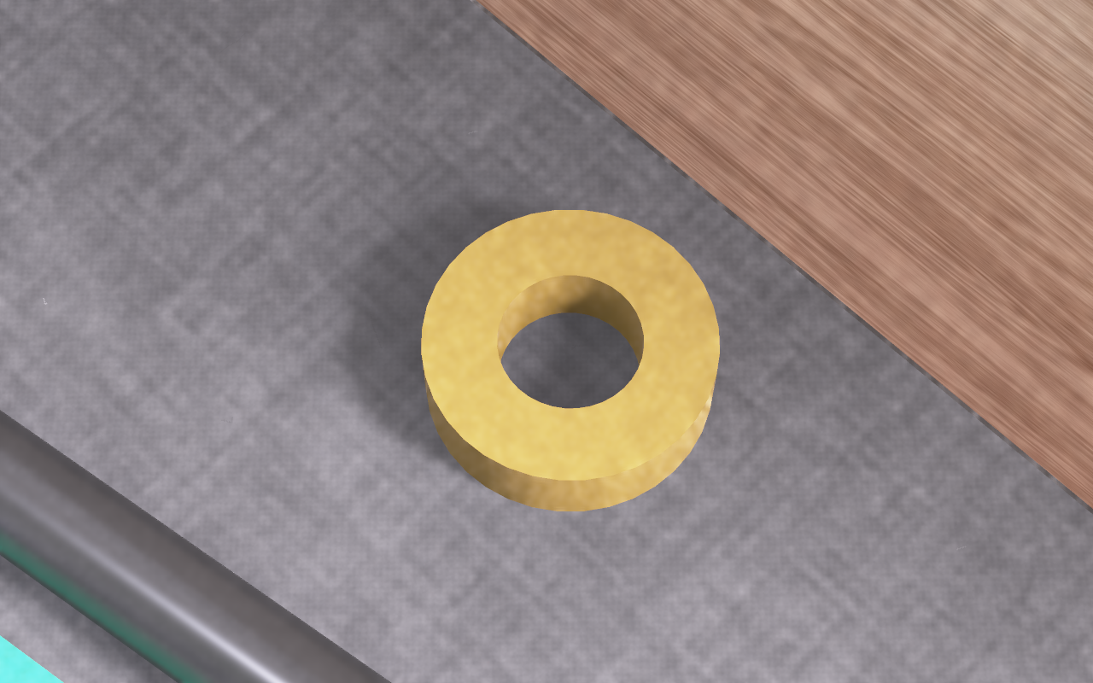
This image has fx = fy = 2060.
How far away from the viewer does point (660, 87) sit? [centimetres] Just the number. 64.6
How far away from the viewer does point (123, 606) sit? [centimetres] Just the number. 41.7
How far away from the viewer does point (369, 405) sit? [centimetres] Just the number. 46.2
How far away from the viewer does point (660, 309) sit? [centimetres] Just the number. 45.1
